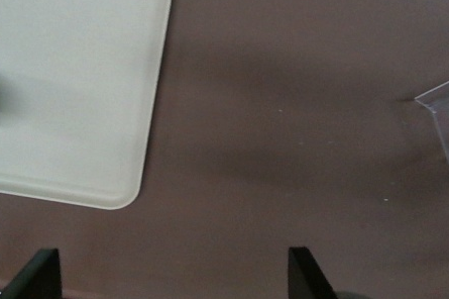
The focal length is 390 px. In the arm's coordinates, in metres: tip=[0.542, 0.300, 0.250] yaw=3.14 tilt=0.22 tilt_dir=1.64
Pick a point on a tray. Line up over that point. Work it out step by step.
Tray: at (65, 20)
Spot straight below the gripper: (187, 82)
Error right in the picture ≈ -0.116 m
Error up in the picture ≈ 0.066 m
Picture right, in the arm's axes = (cos(yaw), sin(yaw)) = (cos(3.14), sin(3.14)) = (-1.000, 0.002)
Picture up, in the arm's axes = (-sin(yaw), cos(yaw)) = (-0.002, -1.000)
Move = error right × picture right + error up × picture up = -0.116 × (-1.000, 0.002) + 0.066 × (-0.002, -1.000) = (0.116, -0.066) m
Target = tip + move = (0.542, 0.300) + (0.116, -0.066) = (0.658, 0.234) m
Length of the move = √(0.116² + (-0.066)²) = 0.133 m
Lined up already (within 0.02 m)? 0.133 ≥ 0.02, so no
